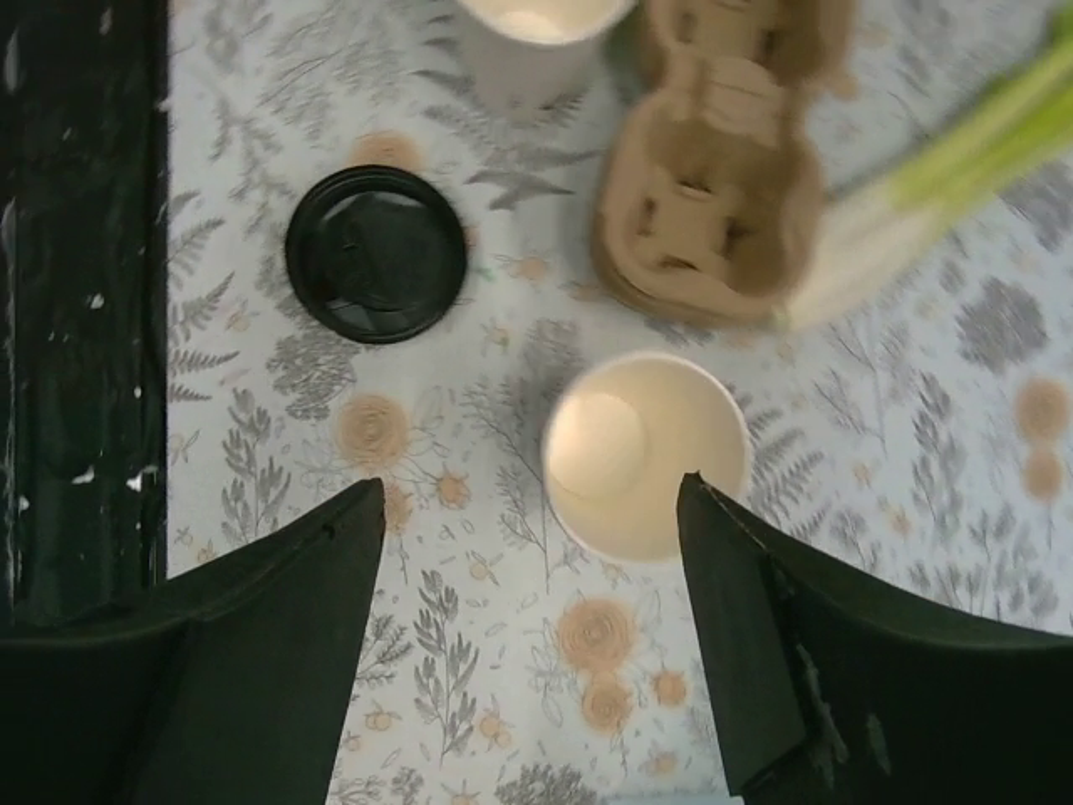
Input: What's the black round lid at pixel [374, 235]'s width? Report lengths in cm. Say it as you would aloud.
Output: Nine centimetres.
Input: I need the actual distance from the brown pulp cup carrier at pixel [710, 208] to the black round lid at pixel [374, 235], not the on-screen one. Report lengths in cm. Say it as you would aloud.
Output: Eighteen centimetres.
Input: How far does the leek at pixel [889, 222] lie from the point of view of this shot? Report lengths in cm. Say it as you would aloud.
Output: Thirty-six centimetres.
Input: For this image, determine the depth of the brown pulp cup carrier at pixel [710, 208]. Report lengths in cm. Say it as you would aloud.
Output: Thirty-five centimetres.
